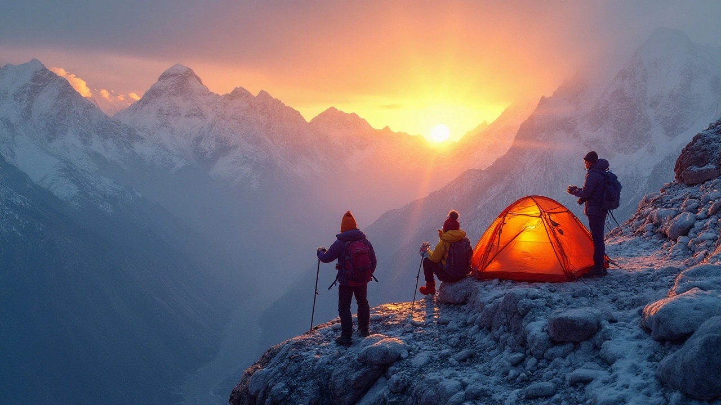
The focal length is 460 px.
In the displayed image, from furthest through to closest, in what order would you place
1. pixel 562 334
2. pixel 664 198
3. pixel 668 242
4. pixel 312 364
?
pixel 664 198 → pixel 668 242 → pixel 312 364 → pixel 562 334

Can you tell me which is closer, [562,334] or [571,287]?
[562,334]

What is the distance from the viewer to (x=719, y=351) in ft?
21.3

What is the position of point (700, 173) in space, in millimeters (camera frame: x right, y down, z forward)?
(12155, -1037, 16547)

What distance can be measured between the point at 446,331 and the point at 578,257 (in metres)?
4.49

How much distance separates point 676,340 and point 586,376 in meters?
1.57

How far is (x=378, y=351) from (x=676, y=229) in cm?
1011

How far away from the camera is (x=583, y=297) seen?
37.0 ft

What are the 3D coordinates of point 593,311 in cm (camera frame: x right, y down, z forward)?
(474, 222, 939)

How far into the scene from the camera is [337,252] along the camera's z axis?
40.2ft

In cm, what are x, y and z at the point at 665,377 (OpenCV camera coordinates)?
(468, 269, 711)

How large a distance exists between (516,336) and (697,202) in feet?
30.2

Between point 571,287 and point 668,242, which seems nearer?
point 571,287

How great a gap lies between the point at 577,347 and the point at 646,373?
4.99 feet

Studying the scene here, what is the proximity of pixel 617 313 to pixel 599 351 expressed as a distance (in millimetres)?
1383

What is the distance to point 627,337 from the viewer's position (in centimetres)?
863

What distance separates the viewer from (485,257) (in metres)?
14.0

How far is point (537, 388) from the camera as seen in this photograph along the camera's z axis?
8273 mm

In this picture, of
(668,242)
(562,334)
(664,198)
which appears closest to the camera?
(562,334)

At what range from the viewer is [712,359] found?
6.47 metres

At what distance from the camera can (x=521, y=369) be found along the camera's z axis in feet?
30.6

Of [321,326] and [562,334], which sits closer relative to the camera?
[562,334]

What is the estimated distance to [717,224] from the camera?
508 inches
